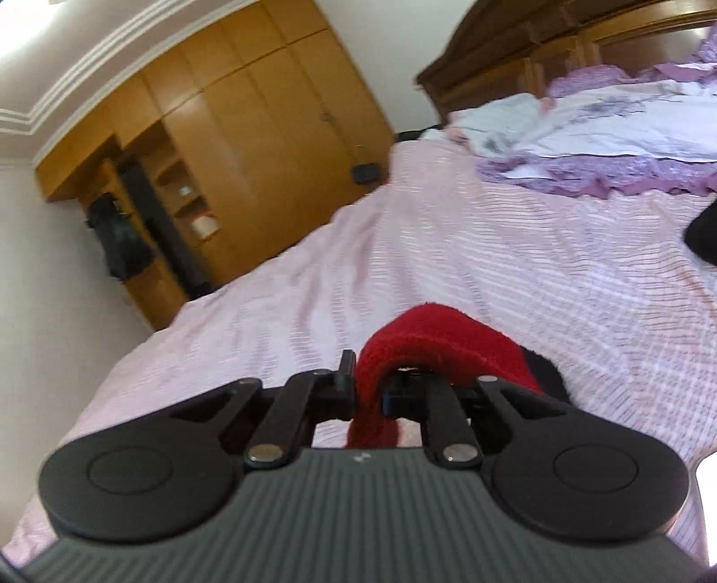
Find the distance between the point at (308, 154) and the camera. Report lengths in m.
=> about 2.538 m
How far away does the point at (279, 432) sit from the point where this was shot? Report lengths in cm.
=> about 6.4 cm
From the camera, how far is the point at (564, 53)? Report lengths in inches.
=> about 27.6 in
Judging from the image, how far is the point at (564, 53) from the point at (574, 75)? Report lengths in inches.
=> about 4.1 in
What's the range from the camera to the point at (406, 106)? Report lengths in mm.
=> about 2186 mm
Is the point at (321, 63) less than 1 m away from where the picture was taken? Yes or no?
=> no
